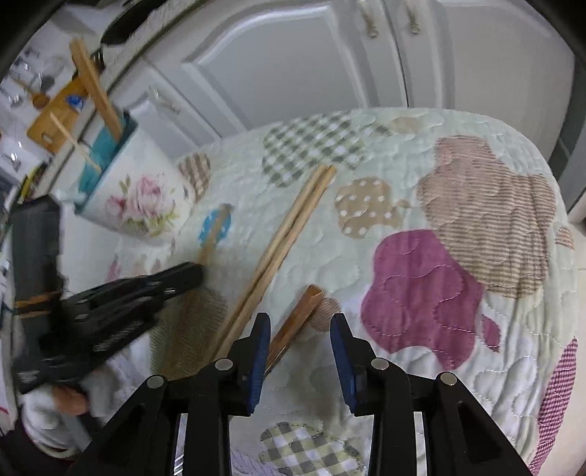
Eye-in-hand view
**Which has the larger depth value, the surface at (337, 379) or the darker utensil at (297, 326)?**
darker utensil at (297, 326)

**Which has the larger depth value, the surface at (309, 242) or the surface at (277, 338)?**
surface at (309, 242)

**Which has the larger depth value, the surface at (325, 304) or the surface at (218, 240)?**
surface at (218, 240)

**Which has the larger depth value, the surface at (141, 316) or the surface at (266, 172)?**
surface at (266, 172)

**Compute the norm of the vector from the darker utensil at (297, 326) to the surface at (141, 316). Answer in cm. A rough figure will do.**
10

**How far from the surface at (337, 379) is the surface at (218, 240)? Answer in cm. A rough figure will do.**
15

